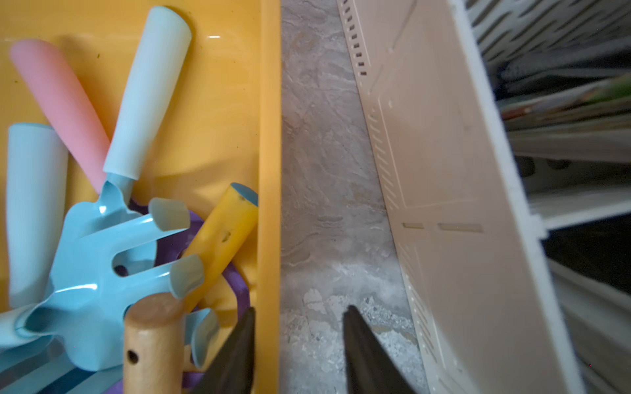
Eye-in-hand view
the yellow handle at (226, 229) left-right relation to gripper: left
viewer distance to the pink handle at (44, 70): 0.123m
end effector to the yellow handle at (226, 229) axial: 0.034m
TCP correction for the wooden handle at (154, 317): left 0.061m, then up 0.005m
